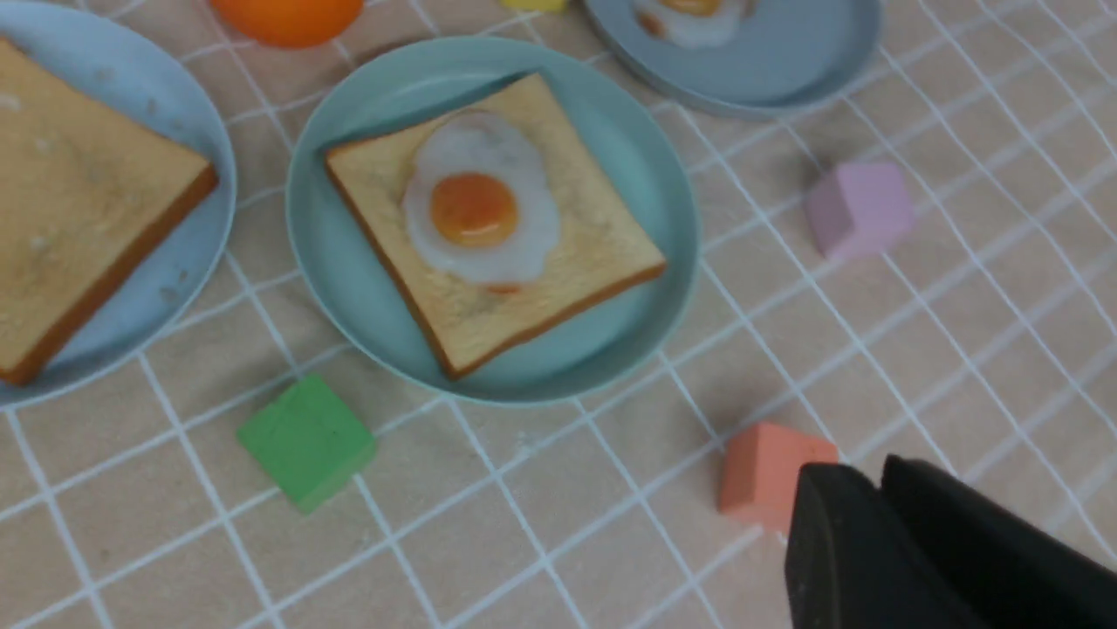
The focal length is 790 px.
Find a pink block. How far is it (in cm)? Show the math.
Position in the image: (859, 202)
Edge pixels: (845, 164), (872, 254)
Size in pixels = sqrt((872 - 845)^2 + (254 - 164)^2) = 94 px
True size: about 5.0 cm
Distance from the camera = focal length * true size / size in pixels = 790 * 5.0 / 94 = 42.0 cm
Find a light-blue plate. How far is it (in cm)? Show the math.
Position in the image: (436, 75)
Edge pixels: (289, 179), (696, 260)
Size in pixels = sqrt((696 - 289)^2 + (260 - 179)^2) = 415 px
True size: about 18.9 cm
Distance from the camera = focal length * true size / size in pixels = 790 * 18.9 / 415 = 36.0 cm
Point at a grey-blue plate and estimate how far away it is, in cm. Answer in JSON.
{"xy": [797, 53], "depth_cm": 49.0}
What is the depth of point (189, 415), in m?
0.317
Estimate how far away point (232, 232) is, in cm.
35.2
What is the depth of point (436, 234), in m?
0.330
